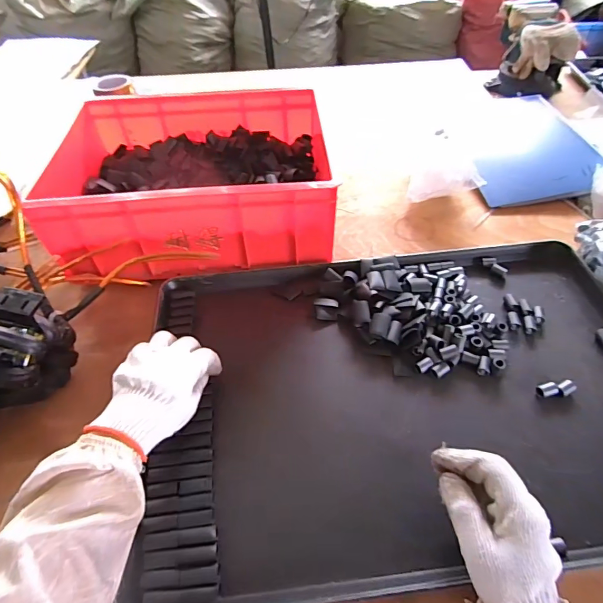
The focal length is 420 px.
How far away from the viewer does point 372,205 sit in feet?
2.40

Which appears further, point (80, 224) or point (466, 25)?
point (466, 25)

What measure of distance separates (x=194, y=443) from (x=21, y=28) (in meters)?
2.38

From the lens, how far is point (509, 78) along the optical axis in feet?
3.37

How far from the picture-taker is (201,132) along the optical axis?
729 millimetres

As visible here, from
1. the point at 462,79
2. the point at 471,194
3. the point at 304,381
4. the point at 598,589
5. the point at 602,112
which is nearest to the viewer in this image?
the point at 598,589

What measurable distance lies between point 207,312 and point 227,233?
0.365 ft

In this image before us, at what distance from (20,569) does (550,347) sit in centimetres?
57.6

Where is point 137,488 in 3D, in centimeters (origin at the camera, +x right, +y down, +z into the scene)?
(-13.4, 15.3, 34.3)

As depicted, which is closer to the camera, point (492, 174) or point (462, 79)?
point (492, 174)

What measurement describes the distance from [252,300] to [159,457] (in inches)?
9.45

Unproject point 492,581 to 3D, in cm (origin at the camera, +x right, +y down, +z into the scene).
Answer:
(14.1, 20.6, 30.9)

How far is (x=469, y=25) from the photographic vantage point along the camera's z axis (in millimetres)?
2173

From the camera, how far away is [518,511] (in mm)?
323

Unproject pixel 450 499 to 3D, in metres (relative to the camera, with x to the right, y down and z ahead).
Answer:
(0.123, 0.163, 0.345)

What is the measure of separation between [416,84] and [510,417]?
2.882 ft

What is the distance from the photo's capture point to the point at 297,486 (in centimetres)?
44.2

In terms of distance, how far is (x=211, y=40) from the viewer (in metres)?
2.09

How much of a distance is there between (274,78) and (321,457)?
0.96 m

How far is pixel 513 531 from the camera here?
31.9 centimetres

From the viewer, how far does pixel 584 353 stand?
52.4 centimetres

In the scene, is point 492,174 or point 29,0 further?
point 29,0

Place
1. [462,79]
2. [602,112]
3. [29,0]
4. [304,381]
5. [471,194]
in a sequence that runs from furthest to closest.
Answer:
[29,0] → [462,79] → [602,112] → [471,194] → [304,381]
